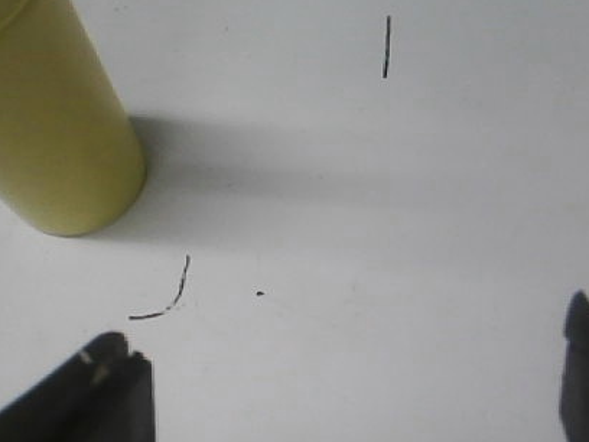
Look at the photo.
**Question:** How far is the spot at pixel <455, 72> from me, looking through this camera? Reply in plain English.
**Answer:** Its depth is about 36.0 cm.

**Question:** Is the distance from the camera to the spot at pixel <234, 159> smaller than the distance from the camera to the spot at pixel <384, 441>?
**Answer:** no

**Question:** From where this photo was taken, how far away is the spot at pixel <311, 299>? Reply in plain English.
**Answer:** It's 32.0 cm away.

**Question:** Depth of the spot at pixel <505, 181> from the viewer? Reply in plain English.
**Answer:** 33.8 cm, roughly.

**Question:** distance camera the spot at pixel <326, 20>
Reply in plain English.
**Answer:** That's 37.2 cm.

